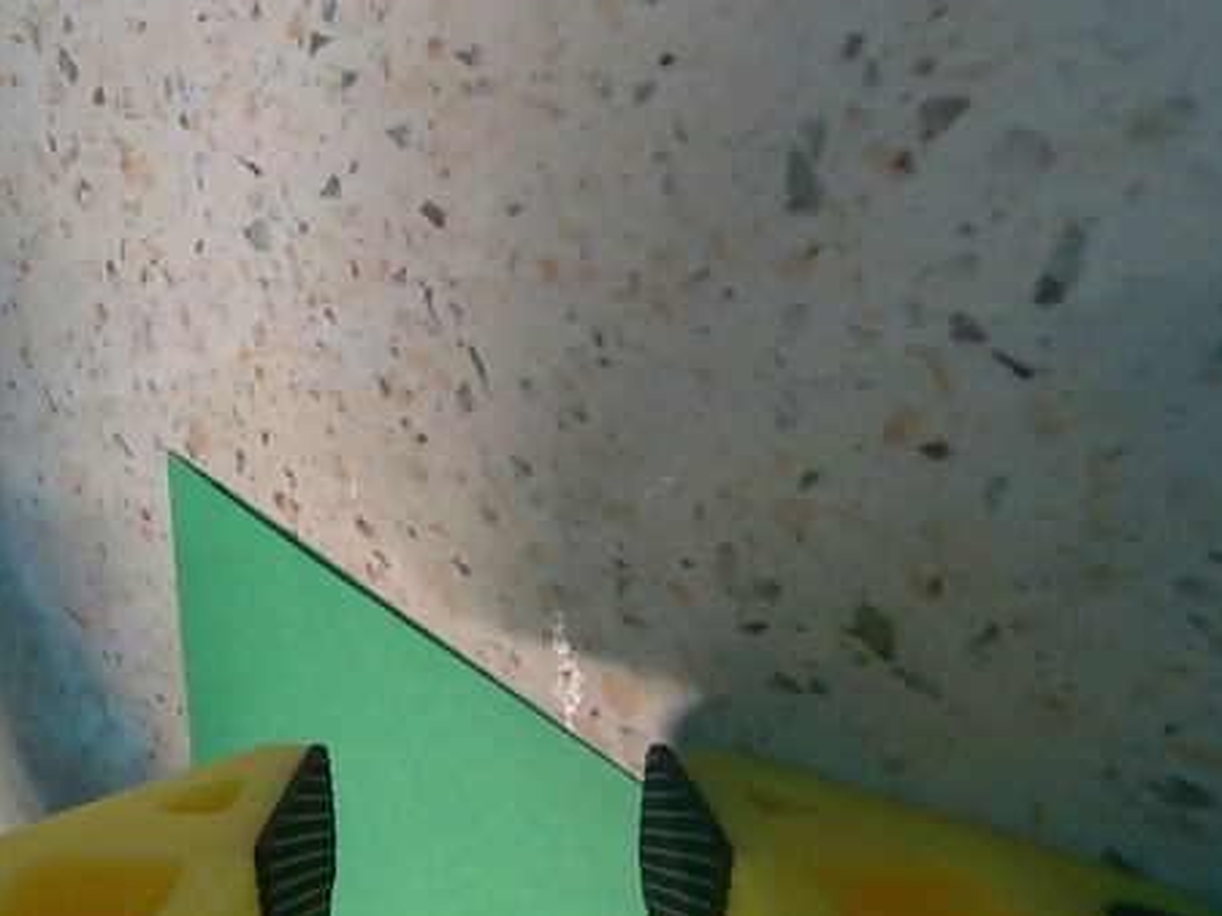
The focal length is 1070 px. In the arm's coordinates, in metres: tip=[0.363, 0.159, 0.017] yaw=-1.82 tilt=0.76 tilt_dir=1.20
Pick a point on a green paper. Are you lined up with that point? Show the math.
Green paper: at (486, 898)
Going straight down, the gripper lands at: (571, 733)
Error right in the picture ~ -0.011 m
Error up in the picture ~ -0.029 m
Picture right, in the arm's axes = (cos(yaw), sin(yaw)) = (cos(-1.82), sin(-1.82)) = (-0.247, -0.969)
Picture up, in the arm's axes = (-sin(yaw), cos(yaw)) = (0.969, -0.247)
Move = error right * picture right + error up * picture up = -0.011 * (-0.247, -0.969) + (-0.029) * (0.969, -0.247) = (-0.025, 0.018) m
New position = tip + move = (0.363, 0.159) + (-0.025, 0.018) = (0.338, 0.177) m
Distance to move = sqrt((-0.025)**2 + 0.018**2) = 0.031 m
Lined up (within 0.02 m)? 0.031 >= 0.02, so no
